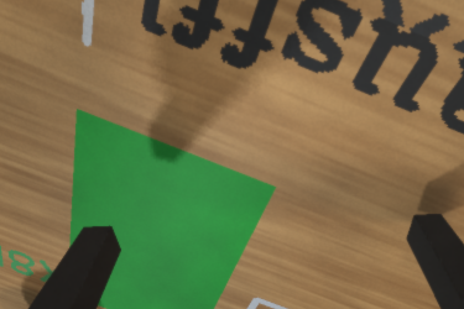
How far are the fingers' ends from the spot at (396, 26)? Answer: 6.8 centimeters.
